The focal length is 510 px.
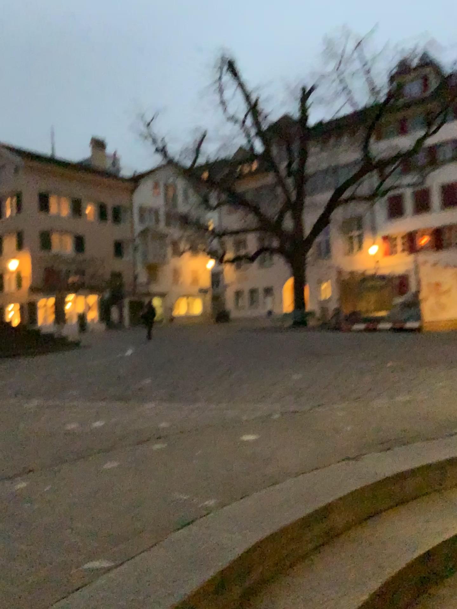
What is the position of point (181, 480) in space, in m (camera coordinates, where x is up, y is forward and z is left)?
(-0.90, 2.51, 0.23)

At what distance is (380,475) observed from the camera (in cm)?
245

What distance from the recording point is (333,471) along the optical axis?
252 centimetres

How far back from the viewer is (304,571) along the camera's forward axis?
179 centimetres

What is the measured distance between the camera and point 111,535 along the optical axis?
1855 millimetres

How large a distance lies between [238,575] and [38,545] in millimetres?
755

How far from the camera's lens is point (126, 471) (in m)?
2.77

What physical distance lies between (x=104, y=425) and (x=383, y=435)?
7.08ft

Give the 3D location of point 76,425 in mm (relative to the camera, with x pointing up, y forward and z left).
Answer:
(-1031, 4094, 1218)

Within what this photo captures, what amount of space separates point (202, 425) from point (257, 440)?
757 millimetres

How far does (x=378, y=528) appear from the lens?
2.19 metres

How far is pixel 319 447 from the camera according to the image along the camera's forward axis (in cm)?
302

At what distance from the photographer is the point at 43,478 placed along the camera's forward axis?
109 inches

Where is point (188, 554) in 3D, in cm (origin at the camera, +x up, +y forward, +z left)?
(-84, 166, 13)

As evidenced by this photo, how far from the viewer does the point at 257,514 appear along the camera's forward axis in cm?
202
